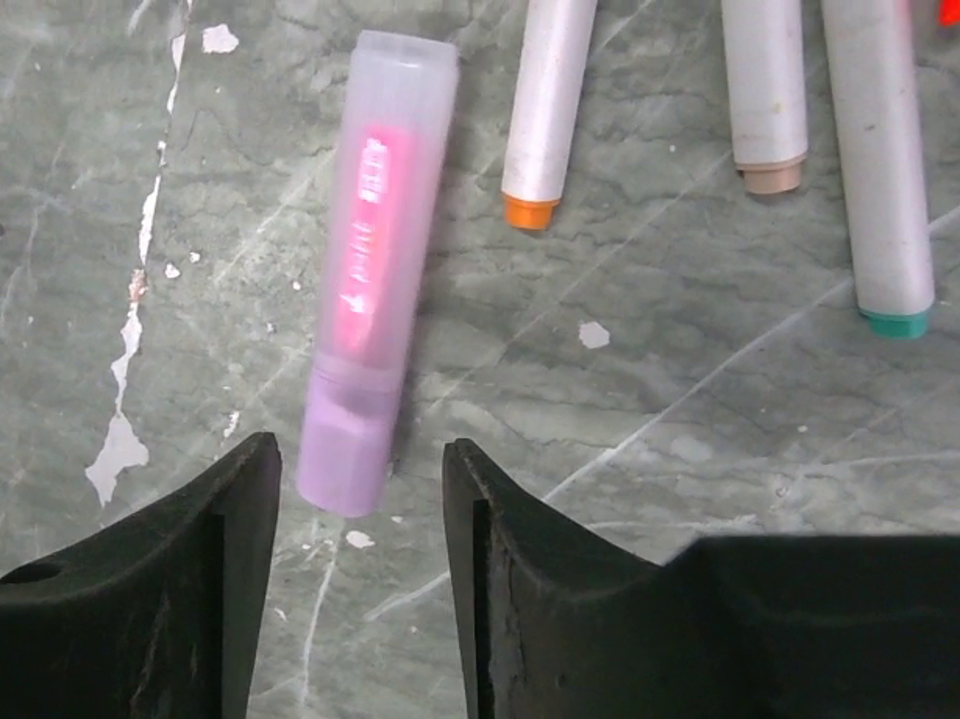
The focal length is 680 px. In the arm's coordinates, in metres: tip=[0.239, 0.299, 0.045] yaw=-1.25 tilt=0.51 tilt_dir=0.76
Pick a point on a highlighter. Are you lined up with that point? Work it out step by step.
Highlighter: pixel (405, 66)
Spot straight below the gripper: (384, 413)
Error right in the image ≈ 0.006 m
Error up in the image ≈ 0.078 m
Image right, in the arm's axes = (cos(yaw), sin(yaw)) = (cos(-1.25), sin(-1.25)) = (0.315, -0.949)
Image up, in the arm's axes = (-sin(yaw), cos(yaw)) = (0.949, 0.315)
Move = error right × image right + error up × image up = 0.006 × (0.315, -0.949) + 0.078 × (0.949, 0.315) = (0.076, 0.019) m
Target = tip + move = (0.239, 0.299) + (0.076, 0.019) = (0.315, 0.318) m
Length of the move = √(0.076² + 0.019²) = 0.078 m
Lined up (within 0.02 m)? 0.078 ≥ 0.02, so no
